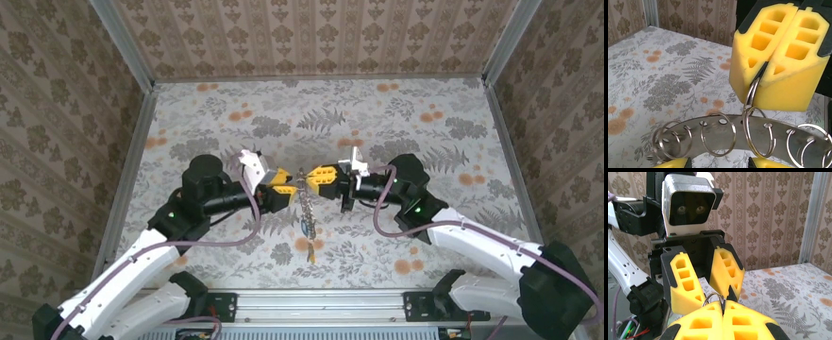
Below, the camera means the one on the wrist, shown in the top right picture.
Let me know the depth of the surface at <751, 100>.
9.4 centimeters
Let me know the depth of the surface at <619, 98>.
48.7 centimeters
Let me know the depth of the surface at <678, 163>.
8.1 centimeters
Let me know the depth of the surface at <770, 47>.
10.4 centimeters
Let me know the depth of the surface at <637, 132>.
41.1 centimeters
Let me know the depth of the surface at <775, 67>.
9.6 centimeters
